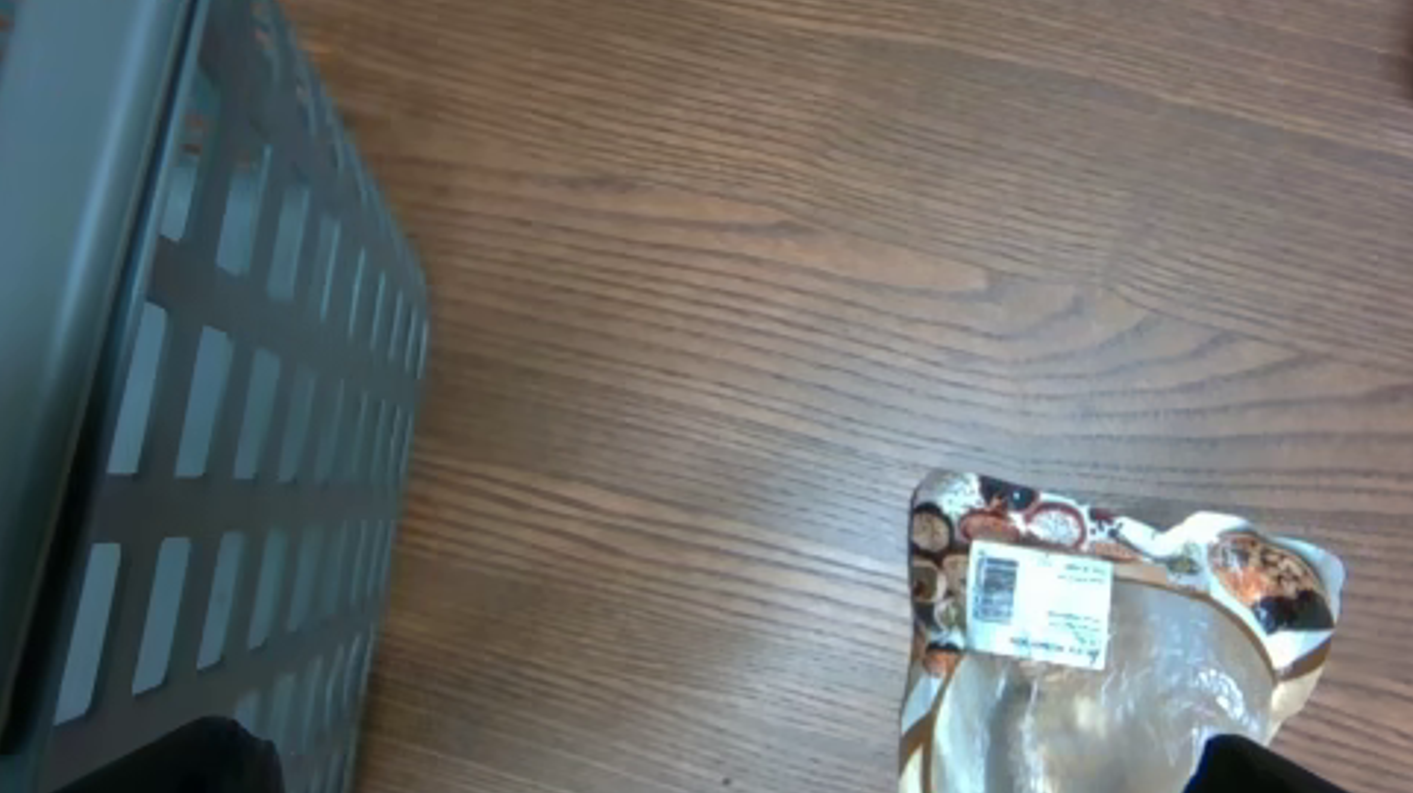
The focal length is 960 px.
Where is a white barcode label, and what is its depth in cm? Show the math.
Position in the image: (1035, 588)
Edge pixels: (967, 593), (1109, 616)
Size in the image = sqrt((1109 - 967)^2 + (616 - 593)^2) = 144 px
Physical size ≈ 4.9 cm
Distance from the camera = focal length * physical size / size in the image = 960 * 4.9 / 144 = 32.7 cm
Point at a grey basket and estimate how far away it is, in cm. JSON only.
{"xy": [104, 286], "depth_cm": 10.6}
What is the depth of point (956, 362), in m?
0.380
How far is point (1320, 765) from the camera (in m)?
0.370
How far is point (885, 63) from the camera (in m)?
0.389
